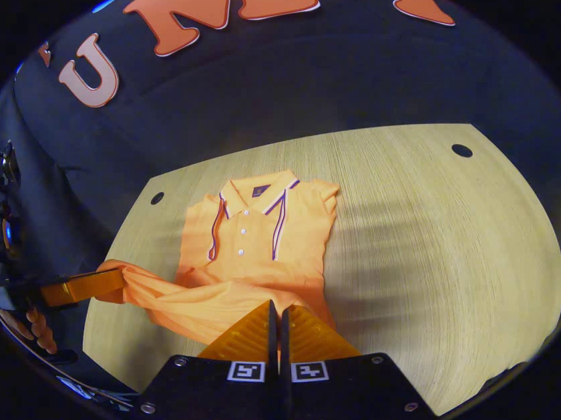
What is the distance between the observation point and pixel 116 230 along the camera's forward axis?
698 mm

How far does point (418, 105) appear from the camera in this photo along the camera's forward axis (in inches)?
14.91

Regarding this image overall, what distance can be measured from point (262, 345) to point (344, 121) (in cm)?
53.7

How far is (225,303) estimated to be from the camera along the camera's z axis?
167 mm

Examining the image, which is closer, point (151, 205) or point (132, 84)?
point (132, 84)

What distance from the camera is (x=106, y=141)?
50.2 cm

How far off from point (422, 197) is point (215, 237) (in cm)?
37.0

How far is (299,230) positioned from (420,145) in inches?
14.29

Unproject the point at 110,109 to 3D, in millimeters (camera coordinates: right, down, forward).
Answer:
(-487, -337, 403)

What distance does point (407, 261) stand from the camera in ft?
0.795

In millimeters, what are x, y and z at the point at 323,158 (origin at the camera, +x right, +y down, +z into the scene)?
(96, -131, 458)

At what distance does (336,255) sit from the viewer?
0.287 meters

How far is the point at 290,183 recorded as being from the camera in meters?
0.410

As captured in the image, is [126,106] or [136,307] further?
[126,106]

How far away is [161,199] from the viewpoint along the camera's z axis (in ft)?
1.844

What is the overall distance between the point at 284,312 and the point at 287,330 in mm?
22

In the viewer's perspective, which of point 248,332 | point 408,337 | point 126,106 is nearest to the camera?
point 248,332

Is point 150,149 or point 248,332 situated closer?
point 248,332

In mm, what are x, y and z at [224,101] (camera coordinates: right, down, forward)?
(-128, -292, 431)

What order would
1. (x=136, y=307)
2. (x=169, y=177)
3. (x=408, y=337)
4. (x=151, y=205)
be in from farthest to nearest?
1. (x=169, y=177)
2. (x=151, y=205)
3. (x=136, y=307)
4. (x=408, y=337)

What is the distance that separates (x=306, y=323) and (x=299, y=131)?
51.7cm

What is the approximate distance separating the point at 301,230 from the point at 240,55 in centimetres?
40.6

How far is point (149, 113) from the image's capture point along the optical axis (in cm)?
44.3
